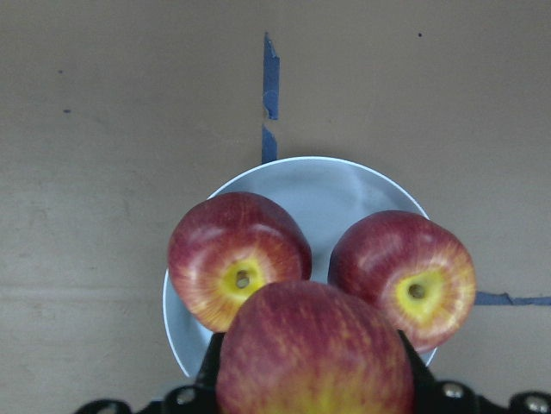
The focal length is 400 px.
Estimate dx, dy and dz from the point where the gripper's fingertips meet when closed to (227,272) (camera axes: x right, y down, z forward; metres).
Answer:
(-0.036, -0.027, 0.033)

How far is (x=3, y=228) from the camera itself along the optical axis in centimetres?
25.8

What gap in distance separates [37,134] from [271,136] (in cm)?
14.7

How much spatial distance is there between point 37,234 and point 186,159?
10.9 cm

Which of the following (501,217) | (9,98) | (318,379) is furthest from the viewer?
(501,217)

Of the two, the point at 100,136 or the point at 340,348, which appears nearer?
the point at 340,348

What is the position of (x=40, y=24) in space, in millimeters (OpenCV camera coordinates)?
(-143, -111, 241)

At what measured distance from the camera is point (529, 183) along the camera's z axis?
0.888 feet

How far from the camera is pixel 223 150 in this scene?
0.843 ft

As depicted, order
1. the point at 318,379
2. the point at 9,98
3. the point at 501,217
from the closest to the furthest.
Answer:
the point at 318,379
the point at 9,98
the point at 501,217

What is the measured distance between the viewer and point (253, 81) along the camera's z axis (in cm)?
25.2

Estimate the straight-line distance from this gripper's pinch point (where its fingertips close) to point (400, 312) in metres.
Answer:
0.065

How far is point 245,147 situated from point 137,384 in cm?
18.0

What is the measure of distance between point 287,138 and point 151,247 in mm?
115

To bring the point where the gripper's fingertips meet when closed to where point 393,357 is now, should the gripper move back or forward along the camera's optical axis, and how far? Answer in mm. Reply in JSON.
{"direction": "back", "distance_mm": 47}

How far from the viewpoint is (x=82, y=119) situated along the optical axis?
25.0cm

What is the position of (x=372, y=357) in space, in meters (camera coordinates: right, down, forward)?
(0.026, 0.041, 0.109)

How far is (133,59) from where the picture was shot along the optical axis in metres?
0.246

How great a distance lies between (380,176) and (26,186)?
0.224 meters

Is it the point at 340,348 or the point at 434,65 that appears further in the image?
the point at 434,65

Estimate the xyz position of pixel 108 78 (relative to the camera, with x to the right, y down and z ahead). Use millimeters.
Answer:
(-104, -80, 247)

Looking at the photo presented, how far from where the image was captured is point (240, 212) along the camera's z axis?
0.198 m

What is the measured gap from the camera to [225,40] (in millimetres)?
247

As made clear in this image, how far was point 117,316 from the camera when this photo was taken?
0.887 ft

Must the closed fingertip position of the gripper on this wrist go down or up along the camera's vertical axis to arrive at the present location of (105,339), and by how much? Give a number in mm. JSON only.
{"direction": "down", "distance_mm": 31}

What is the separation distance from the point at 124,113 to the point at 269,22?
10.6 cm
